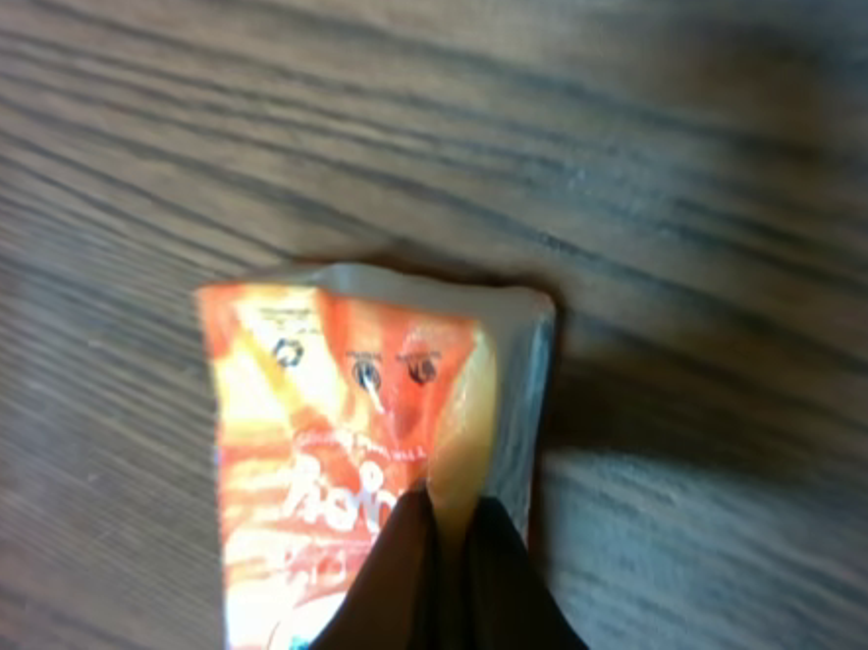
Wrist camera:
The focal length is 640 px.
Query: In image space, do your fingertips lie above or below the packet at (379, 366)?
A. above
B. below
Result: B
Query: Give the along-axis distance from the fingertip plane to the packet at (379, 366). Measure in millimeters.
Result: 12 millimeters.
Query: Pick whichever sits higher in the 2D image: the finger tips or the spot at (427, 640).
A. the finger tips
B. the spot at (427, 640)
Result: A
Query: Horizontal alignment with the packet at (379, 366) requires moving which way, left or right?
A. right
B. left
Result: B
